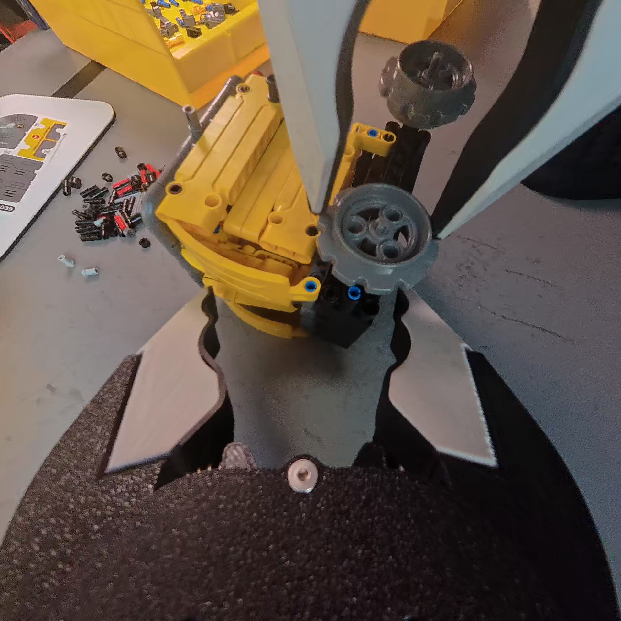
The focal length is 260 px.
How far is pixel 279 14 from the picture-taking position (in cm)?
4.4

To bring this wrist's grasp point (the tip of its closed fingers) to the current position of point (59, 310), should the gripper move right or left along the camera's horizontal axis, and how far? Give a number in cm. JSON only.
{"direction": "left", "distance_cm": 18.6}

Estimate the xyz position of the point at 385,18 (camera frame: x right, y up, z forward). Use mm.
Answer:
(85, 331, 296)

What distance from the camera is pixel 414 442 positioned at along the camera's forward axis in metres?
0.065

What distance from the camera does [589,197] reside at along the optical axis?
0.203 meters

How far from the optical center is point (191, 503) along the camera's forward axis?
4.8cm

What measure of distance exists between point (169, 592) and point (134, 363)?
2.43 inches

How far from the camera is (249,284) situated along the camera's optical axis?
0.103 m

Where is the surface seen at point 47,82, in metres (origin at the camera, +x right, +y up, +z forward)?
(-0.321, 0.278, 0.318)

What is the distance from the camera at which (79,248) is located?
0.705ft

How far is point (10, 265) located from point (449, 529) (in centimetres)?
32.4

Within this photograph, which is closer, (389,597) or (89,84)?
(389,597)

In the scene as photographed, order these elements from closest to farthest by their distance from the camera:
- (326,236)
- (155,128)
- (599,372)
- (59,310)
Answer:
1. (326,236)
2. (599,372)
3. (59,310)
4. (155,128)

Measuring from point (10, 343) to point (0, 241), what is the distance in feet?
0.324

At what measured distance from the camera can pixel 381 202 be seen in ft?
0.282

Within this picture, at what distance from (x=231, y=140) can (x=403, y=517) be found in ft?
0.452

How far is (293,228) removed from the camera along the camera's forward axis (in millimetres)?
104

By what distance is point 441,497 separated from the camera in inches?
1.93

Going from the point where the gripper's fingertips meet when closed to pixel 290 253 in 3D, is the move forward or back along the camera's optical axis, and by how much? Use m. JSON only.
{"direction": "back", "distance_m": 0.050}

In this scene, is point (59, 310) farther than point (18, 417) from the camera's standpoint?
Yes

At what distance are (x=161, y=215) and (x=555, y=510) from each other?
0.138m

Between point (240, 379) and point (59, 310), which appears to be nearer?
point (240, 379)

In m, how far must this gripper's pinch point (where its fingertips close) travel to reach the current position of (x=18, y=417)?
0.201

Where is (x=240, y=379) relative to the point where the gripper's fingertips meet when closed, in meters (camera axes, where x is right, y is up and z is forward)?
(-0.045, -0.059, 0.014)

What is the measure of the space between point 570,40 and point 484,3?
0.489 m

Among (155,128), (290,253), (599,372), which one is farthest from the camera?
(155,128)

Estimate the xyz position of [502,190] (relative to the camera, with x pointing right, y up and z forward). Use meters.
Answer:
(0.047, 0.029, 0.064)
